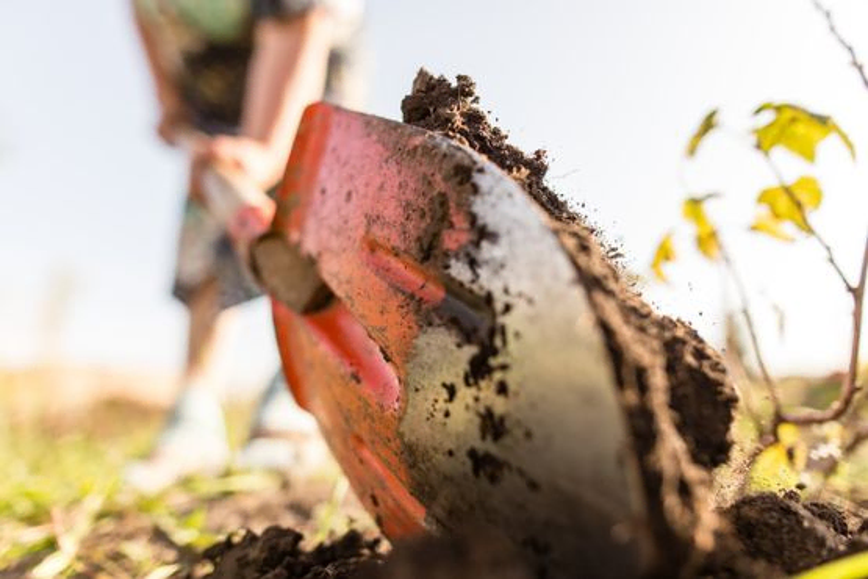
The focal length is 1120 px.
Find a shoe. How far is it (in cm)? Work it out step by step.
Location: (183, 445)
Edge pixels: (141, 492), (219, 404)
Size in pixels = sqrt((219 - 141)^2 + (492 - 404)^2) = 118 px
True size: about 22.0 cm
Depth = focal length * true size / size in pixels = 1120 * 22.0 / 118 = 208.8 cm
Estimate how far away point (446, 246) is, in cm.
105.9
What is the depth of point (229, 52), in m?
2.369
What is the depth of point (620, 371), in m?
0.965
